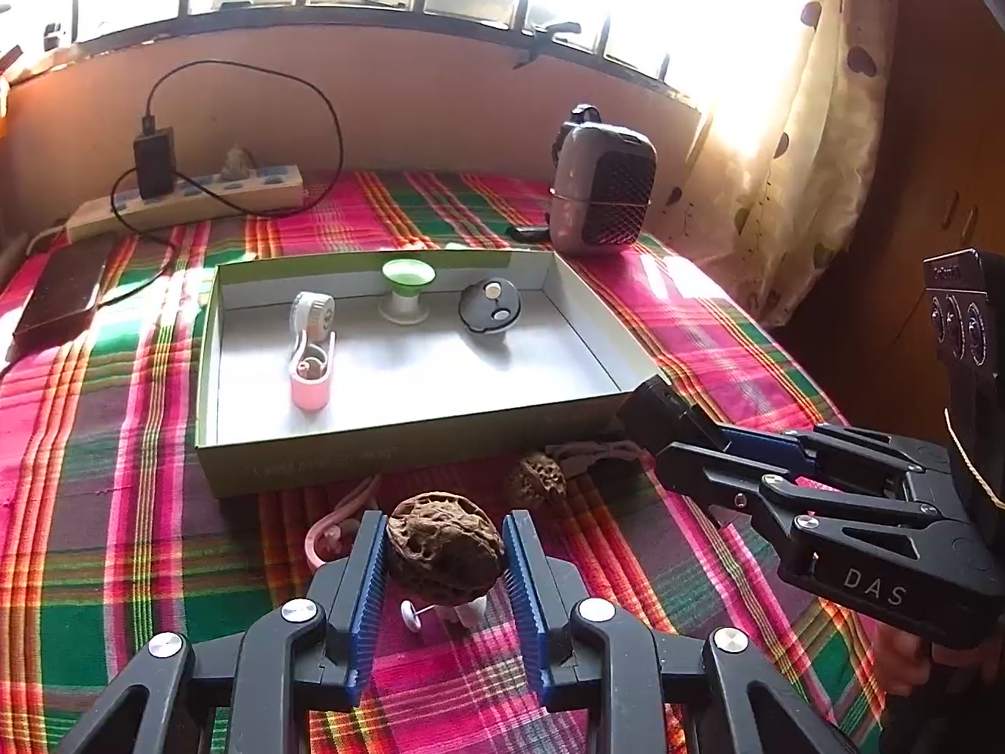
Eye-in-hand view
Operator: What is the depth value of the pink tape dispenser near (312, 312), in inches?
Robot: 9 inches from the camera.
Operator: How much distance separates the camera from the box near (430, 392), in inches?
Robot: 10 inches from the camera.
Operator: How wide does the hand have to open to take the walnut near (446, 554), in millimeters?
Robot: About 28 millimeters.
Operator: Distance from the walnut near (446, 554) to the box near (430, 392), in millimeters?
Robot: Around 148 millimeters, point to point.
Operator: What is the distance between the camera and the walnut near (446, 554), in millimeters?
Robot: Depth: 102 millimeters.
